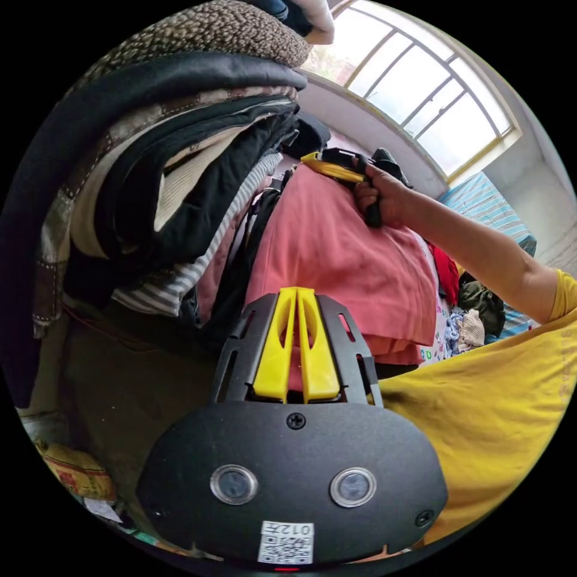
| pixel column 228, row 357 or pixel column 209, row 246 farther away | Pixel column 209, row 246 |
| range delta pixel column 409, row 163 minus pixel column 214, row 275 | 1157 millimeters |
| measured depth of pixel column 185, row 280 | 136 millimeters |
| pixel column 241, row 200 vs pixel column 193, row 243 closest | Pixel column 193, row 243 |
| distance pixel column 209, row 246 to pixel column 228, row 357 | 115 millimeters |
